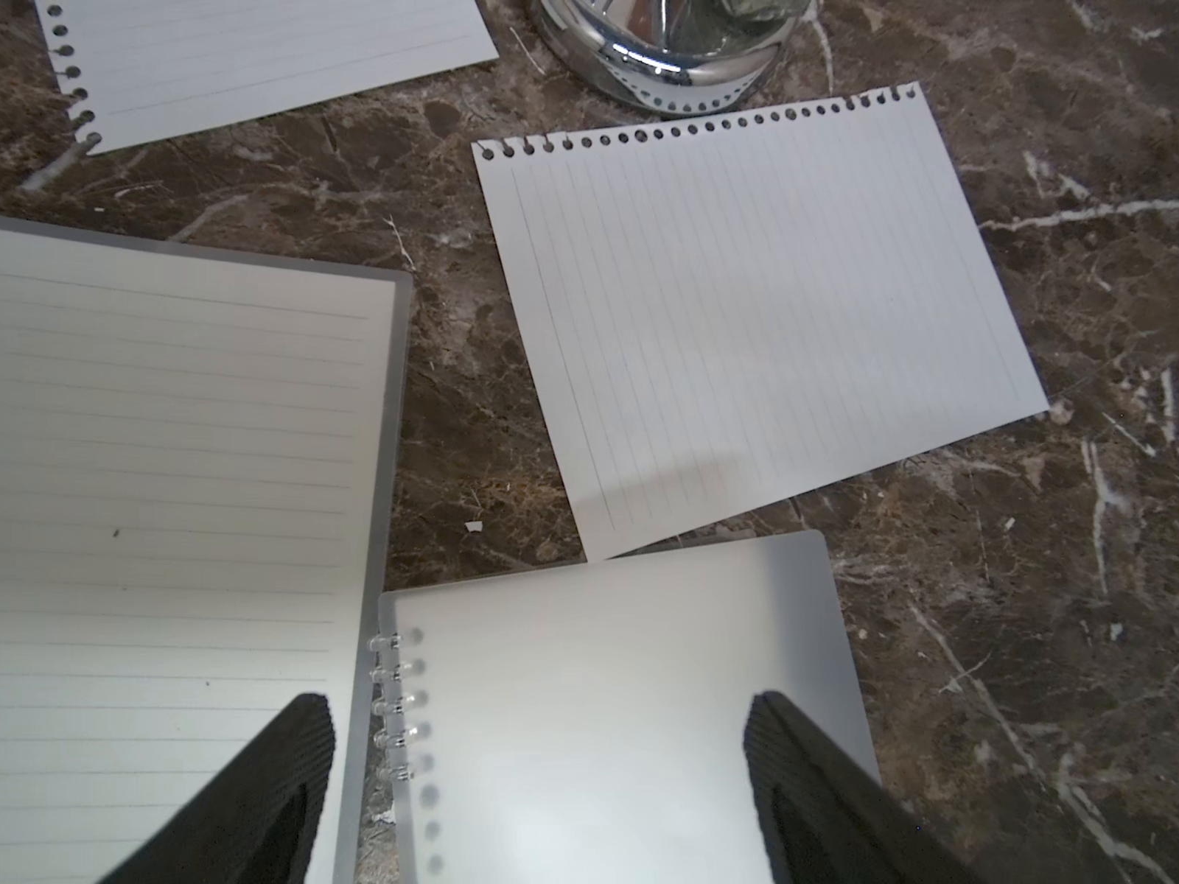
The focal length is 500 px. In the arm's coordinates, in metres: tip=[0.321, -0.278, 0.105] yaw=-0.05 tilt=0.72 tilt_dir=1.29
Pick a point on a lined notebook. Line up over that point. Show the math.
Lined notebook: pixel (169, 68)
Spot straight below the gripper: (488, 647)
Gap right in the picture ≈ -0.135 m
Gap up in the picture ≈ 0.217 m
Picture right, in the arm's axes = (cos(yaw), sin(yaw)) = (cos(-0.05), sin(-0.05)) = (0.999, -0.050)
Picture up, in the arm's axes = (-sin(yaw), cos(yaw)) = (0.050, 0.999)
Move = gap right · picture right + gap up · picture up = -0.135 · (0.999, -0.050) + 0.217 · (0.050, 0.999) = (-0.124, 0.224) m
Target = tip + move = (0.321, -0.278) + (-0.124, 0.224) = (0.197, -0.054) m
Distance to move = √((-0.124)² + 0.224²) = 0.256 m
Lined up to begin with (within 0.02 m)? 0.256 ≥ 0.02, so no
